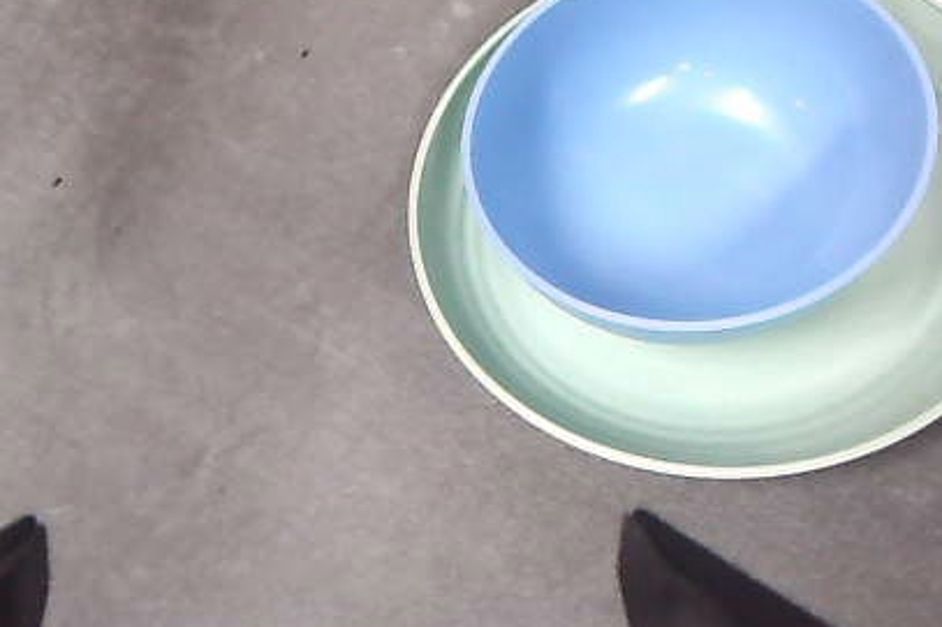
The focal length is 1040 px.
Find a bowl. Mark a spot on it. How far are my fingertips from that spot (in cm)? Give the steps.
Where the fingertips would meet: pixel (341, 547), depth ≈ 12.3 cm
Bowl: pixel (702, 128), depth ≈ 37.8 cm
Forward = object depth - fingertip depth = 37.8 - 12.3 = 25.5 cm
Right of the fingertips ≈ 13.2 cm
Down from the fingertips ≈ -9.1 cm
Straight-line distance = √(forward² + right² + down²) = √(25.5² + 13.2² + (-9.1)²) = 30.1 cm
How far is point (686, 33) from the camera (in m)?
0.370
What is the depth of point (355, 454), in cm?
36.6
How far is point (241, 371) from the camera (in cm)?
39.3
